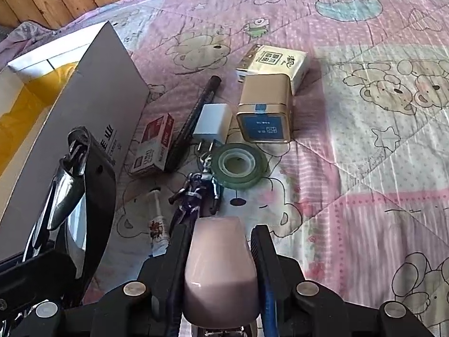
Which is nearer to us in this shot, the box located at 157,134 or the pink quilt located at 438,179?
pink quilt
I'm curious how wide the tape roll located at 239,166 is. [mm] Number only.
52
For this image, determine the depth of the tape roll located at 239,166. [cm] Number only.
27.6
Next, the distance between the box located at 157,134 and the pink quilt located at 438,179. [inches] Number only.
11.1
